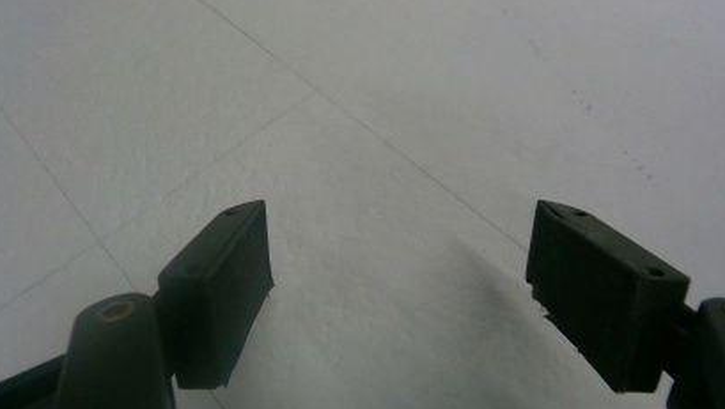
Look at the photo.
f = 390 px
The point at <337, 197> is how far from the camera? 13.1 cm
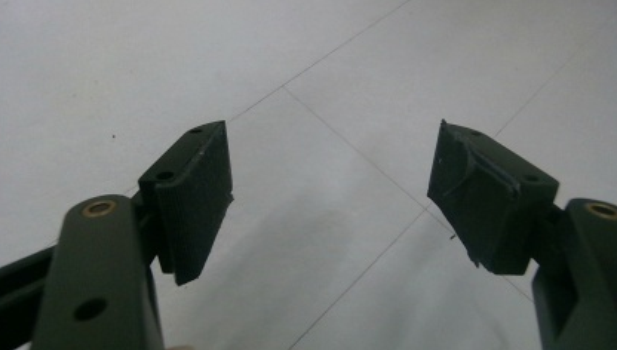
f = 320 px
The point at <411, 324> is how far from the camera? 12.1 cm
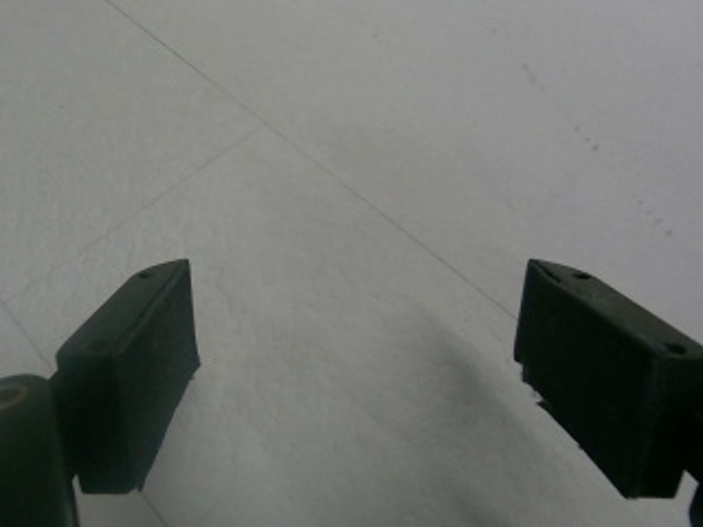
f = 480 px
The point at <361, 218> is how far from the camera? 14.2 cm
